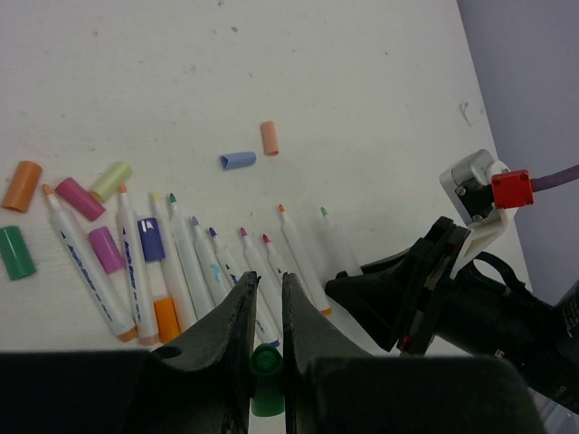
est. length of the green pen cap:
0.023 metres
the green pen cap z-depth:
0.106 metres
